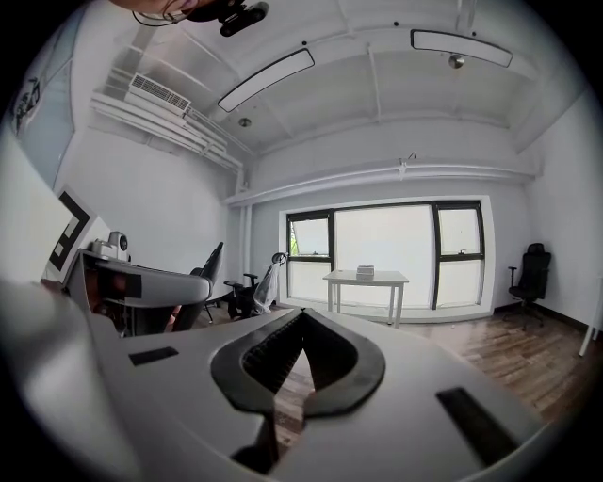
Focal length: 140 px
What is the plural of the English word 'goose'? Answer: The plural of 'goose' is 'geese'.
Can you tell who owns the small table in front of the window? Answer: No, I can't tell who owns the table from this photo.
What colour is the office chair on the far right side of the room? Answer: The office chair on the far right is black.
Tell me the distance between the camera and the surface at (211, 261). Report lengths in meters. Format: JSON Answer: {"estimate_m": 0.14}
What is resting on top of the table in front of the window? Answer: A small stack of pale, flat items
